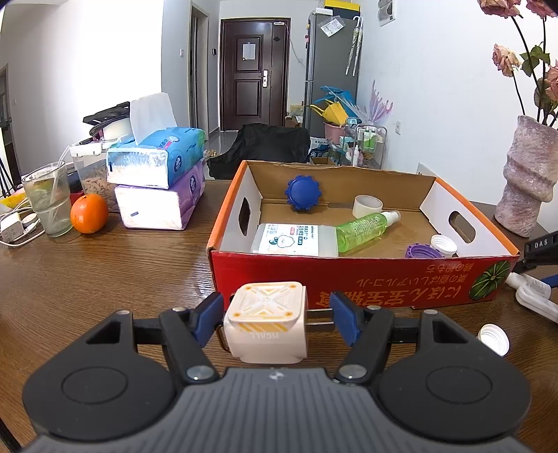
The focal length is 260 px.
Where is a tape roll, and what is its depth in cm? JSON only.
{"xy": [365, 205], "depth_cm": 39.7}
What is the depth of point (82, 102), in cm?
203.0
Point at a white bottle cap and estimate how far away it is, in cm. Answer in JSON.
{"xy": [440, 243], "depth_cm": 30.9}
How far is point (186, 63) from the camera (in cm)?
253.6
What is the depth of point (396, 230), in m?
0.361
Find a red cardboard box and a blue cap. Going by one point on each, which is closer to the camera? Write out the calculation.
Red cardboard box: at (375, 274), depth ~ 20.0 cm
Blue cap: at (303, 192), depth ~ 37.3 cm
Comparison: 20.0 < 37.3
Closer: red cardboard box
